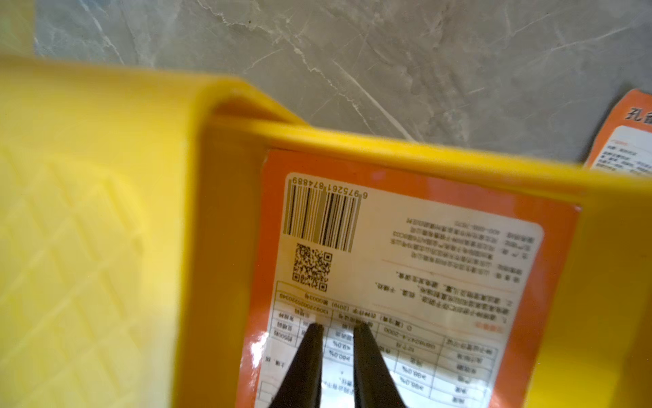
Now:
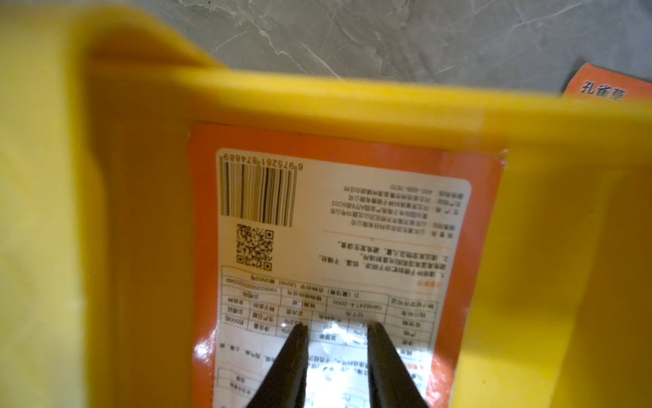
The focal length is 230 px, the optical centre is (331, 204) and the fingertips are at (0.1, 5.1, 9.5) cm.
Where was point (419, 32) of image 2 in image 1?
[451, 53]
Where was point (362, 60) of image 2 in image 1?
[392, 78]
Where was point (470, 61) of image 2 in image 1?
[504, 83]
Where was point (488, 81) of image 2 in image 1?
[522, 104]
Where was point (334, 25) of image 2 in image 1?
[366, 45]
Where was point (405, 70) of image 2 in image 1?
[435, 90]
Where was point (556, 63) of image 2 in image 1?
[598, 87]
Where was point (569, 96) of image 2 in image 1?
[613, 123]
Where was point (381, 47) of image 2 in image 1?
[412, 67]
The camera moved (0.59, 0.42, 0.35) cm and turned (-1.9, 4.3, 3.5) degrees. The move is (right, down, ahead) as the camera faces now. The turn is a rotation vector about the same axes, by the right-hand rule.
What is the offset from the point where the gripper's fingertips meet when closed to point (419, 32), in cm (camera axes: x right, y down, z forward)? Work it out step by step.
Match in image 1: (451, 53)
Lens distortion: small
Without the rotation = (451, 53) rotated by (1.9, -4.3, -3.5) degrees = (423, 41)
Disparity in y = 41 − 32 = 9 px, too small to triangulate
Estimated depth ≈ 21.1 cm
Right of the camera ≈ 8.1 cm
Down from the camera ≈ -14.8 cm
From the fingertips = (right, down, depth) − fingertips = (8.1, -14.8, 21.1) − (0.1, 5.1, 9.5) = (8.0, -19.9, 11.6) cm
Between the fingers? no
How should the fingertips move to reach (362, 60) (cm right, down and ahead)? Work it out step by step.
Match in image 1: (392, 78)
Lens distortion: small
Without the rotation = (392, 78) rotated by (1.9, -4.3, -3.5) degrees = (367, 67)
Disparity in y = 67 − 60 = 7 px, too small to triangulate
Estimated depth ≈ 22.4 cm
Right of the camera ≈ 3.0 cm
Down from the camera ≈ -13.2 cm
From the fingertips = (right, down, depth) − fingertips = (3.0, -13.2, 22.4) − (0.1, 5.1, 9.5) = (2.9, -18.3, 12.9) cm
Between the fingers? no
